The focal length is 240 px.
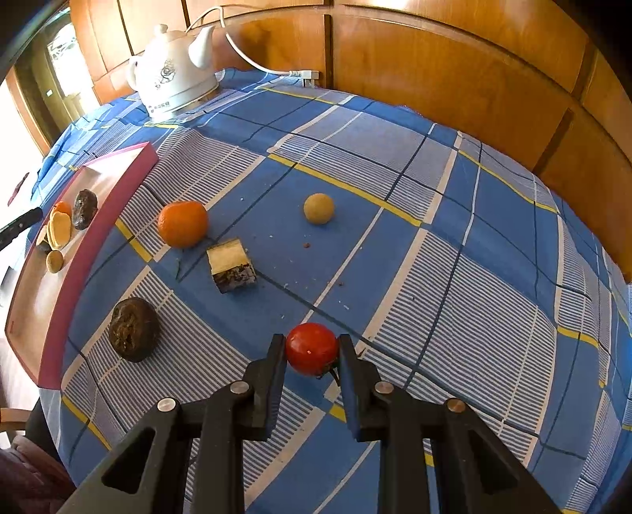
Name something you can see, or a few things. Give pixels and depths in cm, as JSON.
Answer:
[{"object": "red fruit", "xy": [312, 350], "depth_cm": 10.7}, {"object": "tablecloth", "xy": [454, 276], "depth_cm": 16.4}]

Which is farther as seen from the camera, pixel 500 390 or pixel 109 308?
pixel 109 308

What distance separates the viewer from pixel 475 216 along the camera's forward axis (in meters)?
0.19

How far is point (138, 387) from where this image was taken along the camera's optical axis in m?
0.13

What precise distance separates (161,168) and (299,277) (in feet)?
0.67

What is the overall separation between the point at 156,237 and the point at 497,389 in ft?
1.01

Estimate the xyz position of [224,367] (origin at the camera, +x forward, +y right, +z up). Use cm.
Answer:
(14.0, -5.5, -5.8)

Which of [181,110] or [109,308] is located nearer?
[109,308]

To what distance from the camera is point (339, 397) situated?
0.13 meters

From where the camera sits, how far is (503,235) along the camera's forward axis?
7.07 inches

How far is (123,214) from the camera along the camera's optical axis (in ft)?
0.60

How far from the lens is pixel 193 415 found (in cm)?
6.6

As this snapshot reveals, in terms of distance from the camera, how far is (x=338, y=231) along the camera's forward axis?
0.19 metres

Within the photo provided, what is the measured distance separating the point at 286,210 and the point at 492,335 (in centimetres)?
19.5

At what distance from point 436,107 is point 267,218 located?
0.32 metres

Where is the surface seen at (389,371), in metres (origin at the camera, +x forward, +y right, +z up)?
(0.137, 0.049, -0.059)

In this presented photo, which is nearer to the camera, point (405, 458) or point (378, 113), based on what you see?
point (405, 458)

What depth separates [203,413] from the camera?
0.07m
